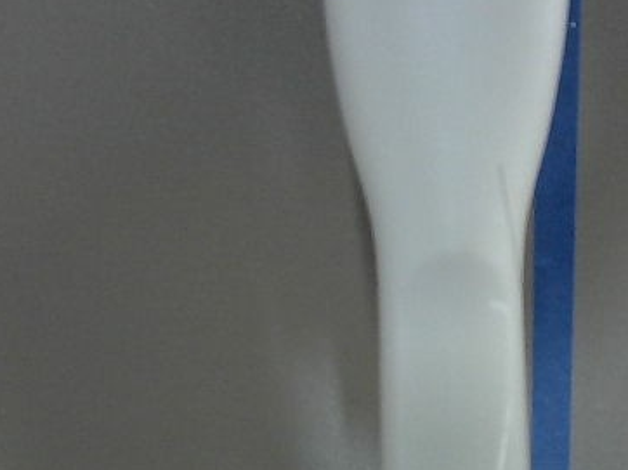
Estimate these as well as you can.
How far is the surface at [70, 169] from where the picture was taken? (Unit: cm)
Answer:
~19.6 centimetres
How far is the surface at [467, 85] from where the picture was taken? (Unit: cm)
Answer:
~13.8 centimetres
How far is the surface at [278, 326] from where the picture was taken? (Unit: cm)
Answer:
~20.0 centimetres
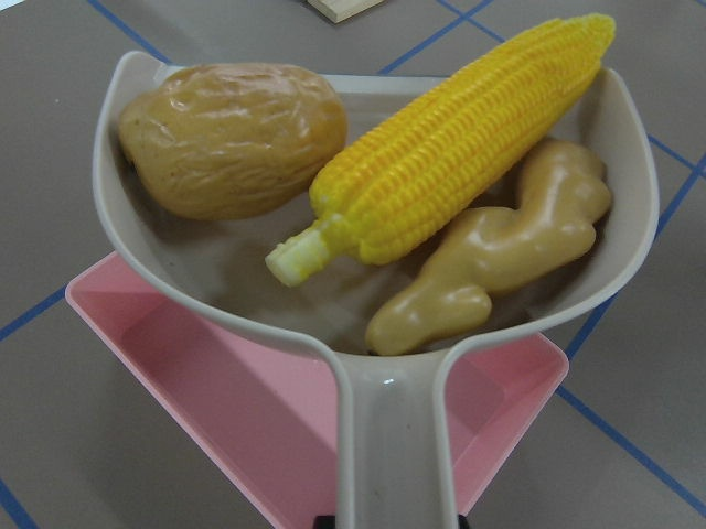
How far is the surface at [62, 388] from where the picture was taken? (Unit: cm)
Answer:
~44.4 centimetres
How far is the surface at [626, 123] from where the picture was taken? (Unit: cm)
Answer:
~20.5 centimetres
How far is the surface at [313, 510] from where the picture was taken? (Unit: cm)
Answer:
~41.8 centimetres
